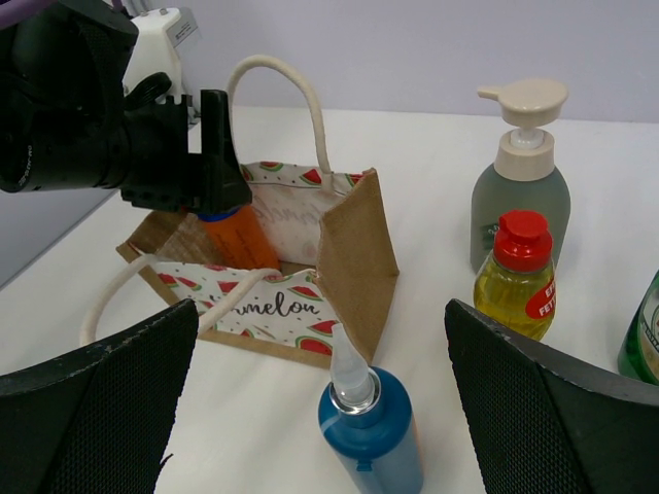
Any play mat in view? no
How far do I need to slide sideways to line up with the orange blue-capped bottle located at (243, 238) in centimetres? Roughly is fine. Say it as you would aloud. nine centimetres left
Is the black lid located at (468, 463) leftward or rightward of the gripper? not in this picture
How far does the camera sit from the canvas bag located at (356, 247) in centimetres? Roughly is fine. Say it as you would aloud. thirty-eight centimetres
